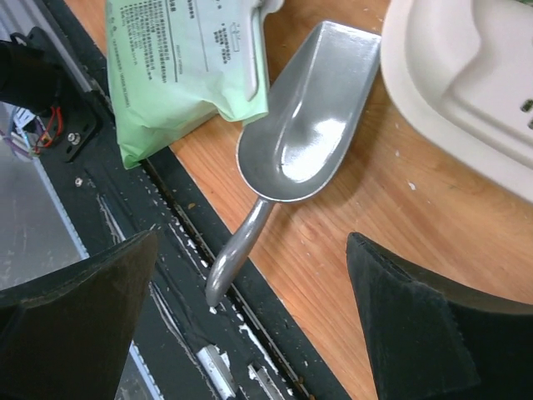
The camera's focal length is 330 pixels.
left or right of the jaws: the silver scoop at pixel (x=291, y=152)
Easy: right.
Advance the TCP 20 cm along its approach direction: would it remain short of the silver scoop at pixel (x=291, y=152)?
No.
